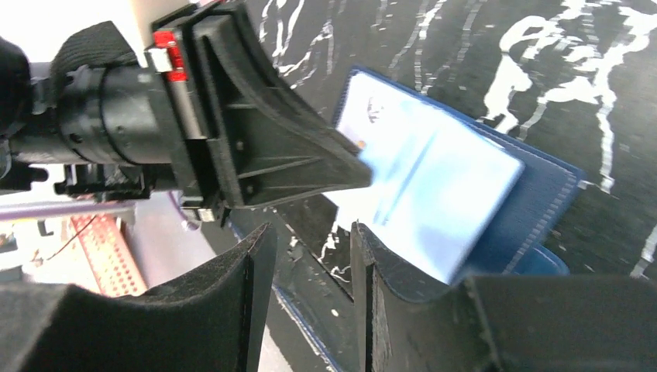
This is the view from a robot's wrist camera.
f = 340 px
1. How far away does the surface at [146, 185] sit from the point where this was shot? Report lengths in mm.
about 391mm
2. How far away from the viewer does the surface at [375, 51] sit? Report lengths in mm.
about 233mm
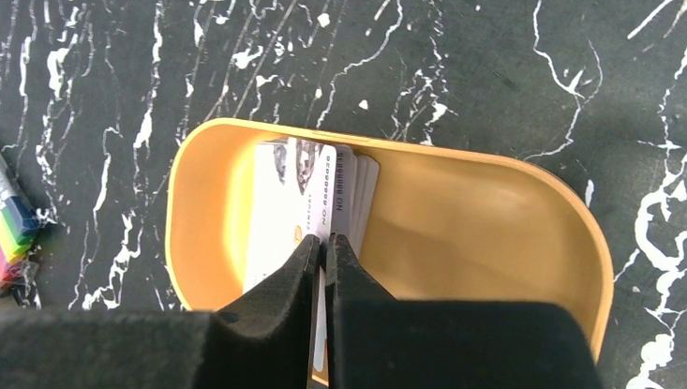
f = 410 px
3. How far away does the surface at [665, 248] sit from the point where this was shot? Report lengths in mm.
about 141mm
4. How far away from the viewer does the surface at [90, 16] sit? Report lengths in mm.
about 301mm
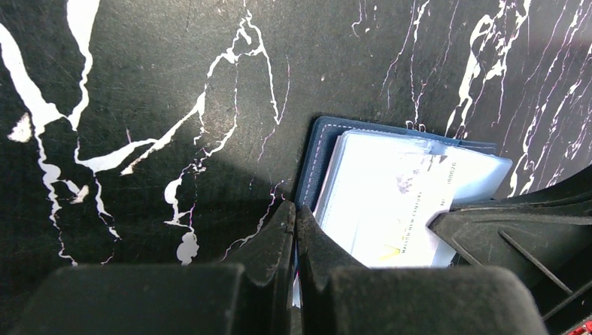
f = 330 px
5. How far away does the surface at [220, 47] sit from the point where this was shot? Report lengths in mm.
about 107mm
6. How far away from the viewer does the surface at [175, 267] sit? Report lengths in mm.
about 33mm
